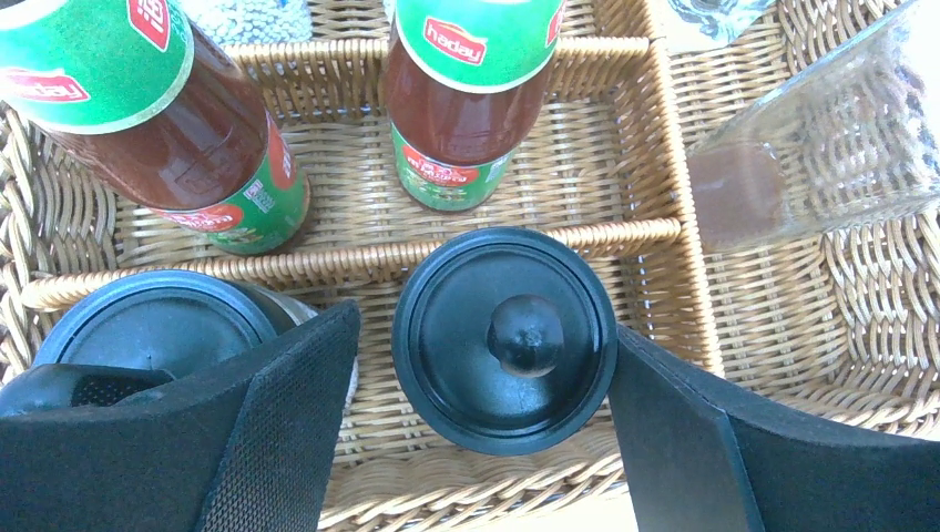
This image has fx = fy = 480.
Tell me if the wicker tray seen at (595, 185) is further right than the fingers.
Yes
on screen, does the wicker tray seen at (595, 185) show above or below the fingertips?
Above
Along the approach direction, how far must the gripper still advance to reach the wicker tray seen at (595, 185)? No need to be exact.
12 cm
